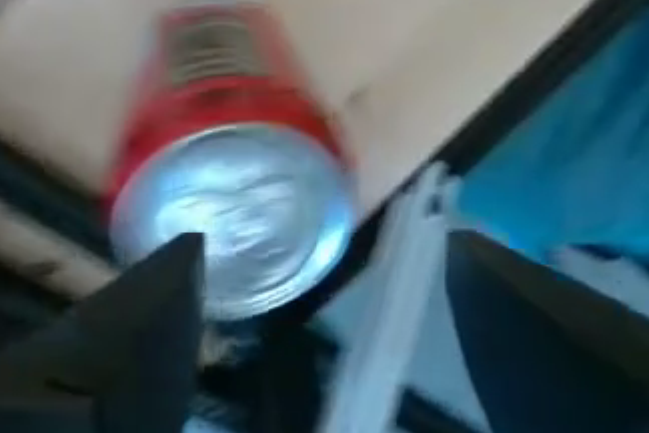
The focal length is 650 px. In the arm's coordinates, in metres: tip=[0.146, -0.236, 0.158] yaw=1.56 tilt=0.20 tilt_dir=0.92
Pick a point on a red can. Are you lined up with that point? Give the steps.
Red can: pixel (225, 155)
Where the gripper would land: (286, 146)
Gap right in the picture ~ -0.014 m
Gap up in the picture ~ 0.000 m
Picture right, in the arm's axes = (cos(yaw), sin(yaw)) = (cos(1.56), sin(1.56)) = (0.011, 1.000)
Picture up, in the arm's axes = (-sin(yaw), cos(yaw)) = (-1.000, 0.011)
Move = gap right * picture right + gap up * picture up = -0.014 * (0.011, 1.000) + 0.000 * (-1.000, 0.011) = (0.000, -0.014) m
New position = tip + move = (0.146, -0.236) + (0.000, -0.014) = (0.146, -0.250) m
Length of the move = sqrt(0.000**2 + (-0.014)**2) = 0.014 m
Lined up (within 0.02 m)? 0.014 < 0.02, so yes
